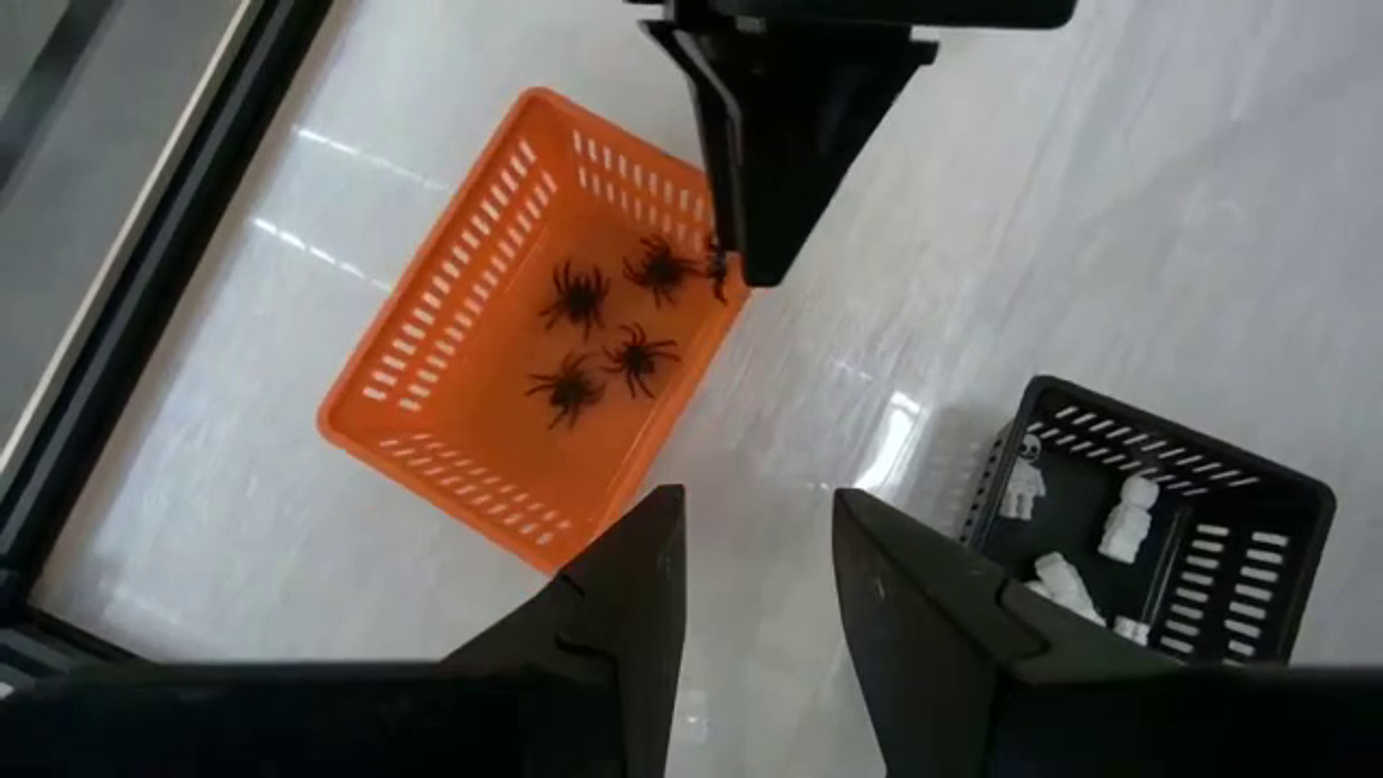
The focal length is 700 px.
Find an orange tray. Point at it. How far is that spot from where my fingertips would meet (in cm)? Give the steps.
Where the fingertips would meet: at (762, 519), depth ≈ 11.0 cm
Orange tray: at (573, 191), depth ≈ 30.8 cm
Ahead = object depth − fingertip depth = 30.8 − 11.0 = 19.8 cm
Right of the fingertips ≈ -6.5 cm
Down from the fingertips ≈ -11.0 cm
Total distance = √(ahead² + right² + down²) = √(19.8² + (-6.5)² + (-11.0)²) = 23.6 cm
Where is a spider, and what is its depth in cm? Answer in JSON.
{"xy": [636, 355], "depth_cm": 30.2}
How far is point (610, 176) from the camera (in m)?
0.29
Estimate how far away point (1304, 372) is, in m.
0.30
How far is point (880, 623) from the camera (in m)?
0.09
